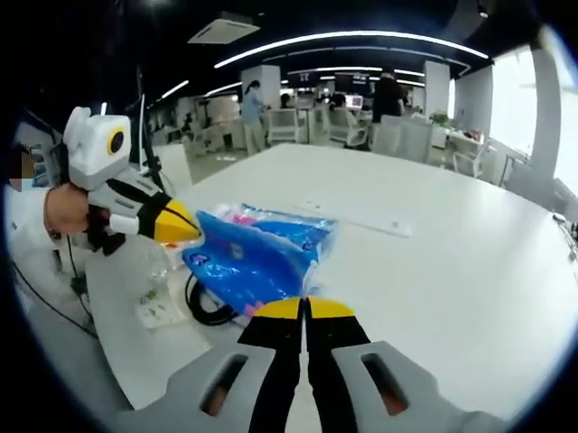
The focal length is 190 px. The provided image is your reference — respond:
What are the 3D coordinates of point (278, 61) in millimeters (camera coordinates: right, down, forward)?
(-594, -4329, 4280)

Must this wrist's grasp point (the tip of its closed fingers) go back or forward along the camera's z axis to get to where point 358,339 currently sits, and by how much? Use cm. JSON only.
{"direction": "back", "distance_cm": 6.6}

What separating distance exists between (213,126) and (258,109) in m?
1.77

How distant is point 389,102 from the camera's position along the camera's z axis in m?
2.00

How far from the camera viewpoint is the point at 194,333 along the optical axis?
0.21m

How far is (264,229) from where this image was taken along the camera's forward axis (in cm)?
17.8

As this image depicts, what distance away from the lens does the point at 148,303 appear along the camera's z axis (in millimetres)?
190

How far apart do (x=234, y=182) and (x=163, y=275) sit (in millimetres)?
431

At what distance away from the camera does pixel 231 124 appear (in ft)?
13.38

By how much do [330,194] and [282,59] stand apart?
18.746 ft

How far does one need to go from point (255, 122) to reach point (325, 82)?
1.60 m

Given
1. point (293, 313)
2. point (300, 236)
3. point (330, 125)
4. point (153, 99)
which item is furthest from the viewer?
point (153, 99)

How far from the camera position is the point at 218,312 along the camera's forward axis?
233 millimetres

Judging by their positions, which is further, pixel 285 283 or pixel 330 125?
pixel 330 125

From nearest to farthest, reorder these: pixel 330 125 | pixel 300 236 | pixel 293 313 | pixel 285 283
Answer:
1. pixel 293 313
2. pixel 285 283
3. pixel 300 236
4. pixel 330 125

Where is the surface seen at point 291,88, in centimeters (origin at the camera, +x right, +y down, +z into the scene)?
(-15.0, -233.2, 311.5)

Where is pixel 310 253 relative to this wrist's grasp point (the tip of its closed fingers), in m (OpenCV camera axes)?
(-0.003, -0.023, 0.016)

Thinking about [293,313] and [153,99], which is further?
[153,99]

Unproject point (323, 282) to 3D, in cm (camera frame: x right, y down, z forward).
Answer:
(4.0, 11.8, 29.7)

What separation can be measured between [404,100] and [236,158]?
3201 millimetres

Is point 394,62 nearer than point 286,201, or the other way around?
point 286,201

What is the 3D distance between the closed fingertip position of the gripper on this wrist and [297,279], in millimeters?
15

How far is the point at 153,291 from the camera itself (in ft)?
0.67

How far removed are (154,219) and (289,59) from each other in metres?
5.95

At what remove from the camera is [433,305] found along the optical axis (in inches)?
8.87

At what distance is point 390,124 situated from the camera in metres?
1.29

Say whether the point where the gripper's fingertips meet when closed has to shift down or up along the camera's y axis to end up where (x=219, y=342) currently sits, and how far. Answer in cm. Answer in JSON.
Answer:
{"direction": "down", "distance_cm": 13.1}
